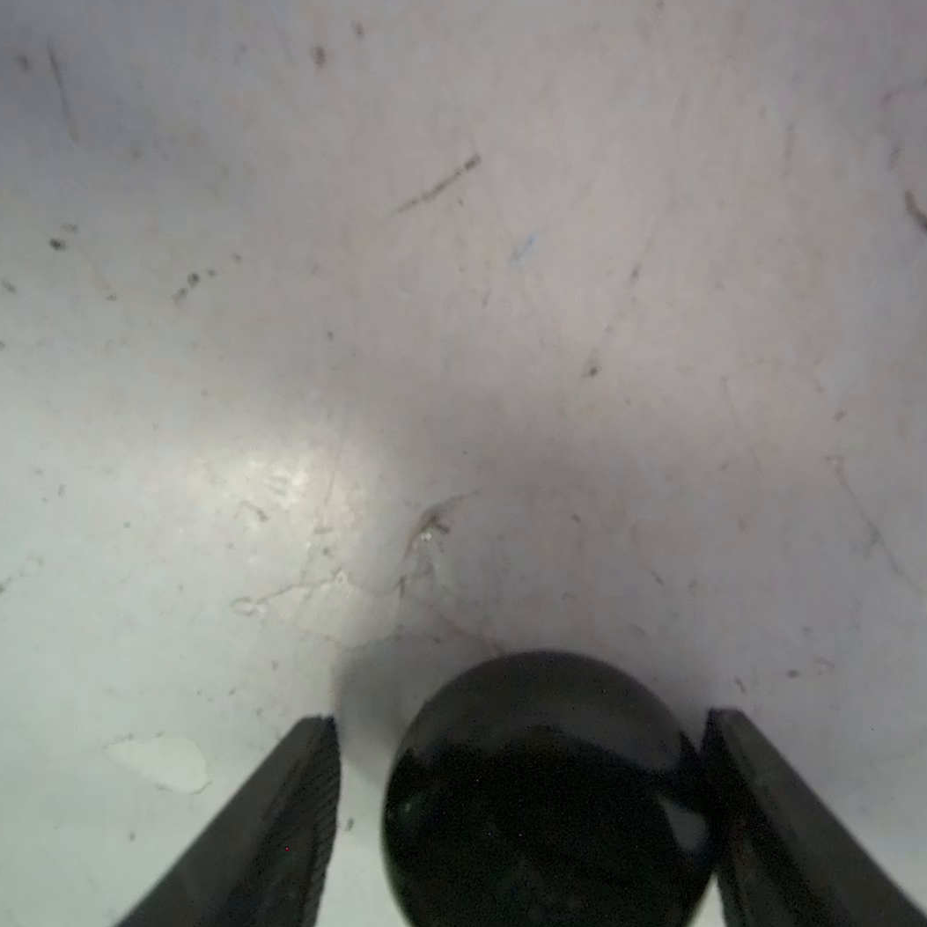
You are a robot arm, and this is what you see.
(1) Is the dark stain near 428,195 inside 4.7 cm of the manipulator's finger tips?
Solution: no
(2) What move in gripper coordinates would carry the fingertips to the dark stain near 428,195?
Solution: left: 1.3 cm, then up: 7.6 cm, then forward: 2.5 cm
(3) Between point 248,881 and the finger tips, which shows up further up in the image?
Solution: the finger tips
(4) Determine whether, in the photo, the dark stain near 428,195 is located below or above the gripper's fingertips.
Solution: above
